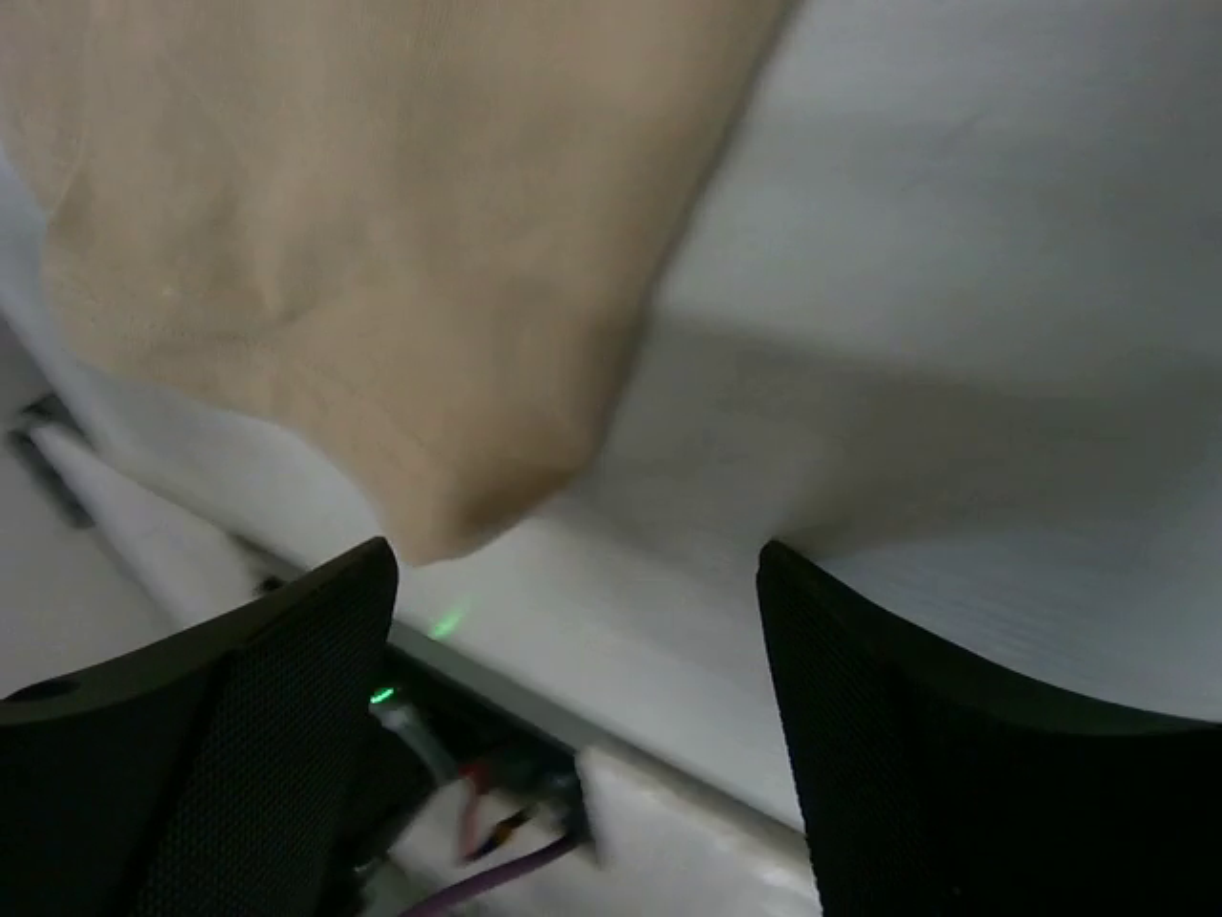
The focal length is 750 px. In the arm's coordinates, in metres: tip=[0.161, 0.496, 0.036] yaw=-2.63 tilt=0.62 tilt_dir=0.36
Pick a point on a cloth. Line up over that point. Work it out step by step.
Cloth: at (379, 228)
Where the gripper would land: (631, 498)
Offset right in the picture ≈ -0.061 m
Offset up in the picture ≈ 0.045 m
Picture right, in the arm's axes = (cos(yaw), sin(yaw)) = (cos(-2.63), sin(-2.63)) = (-0.872, -0.490)
Picture up, in the arm's axes = (-sin(yaw), cos(yaw)) = (0.490, -0.872)
Move = offset right * picture right + offset up * picture up = -0.061 * (-0.872, -0.490) + 0.045 * (0.490, -0.872) = (0.075, -0.009) m
Target = tip + move = (0.161, 0.496) + (0.075, -0.009) = (0.236, 0.487) m
Distance to move = sqrt(0.075^2 + (-0.009)^2) = 0.076 m
Lined up to begin with (within 0.02 m)? 0.076 >= 0.02, so no
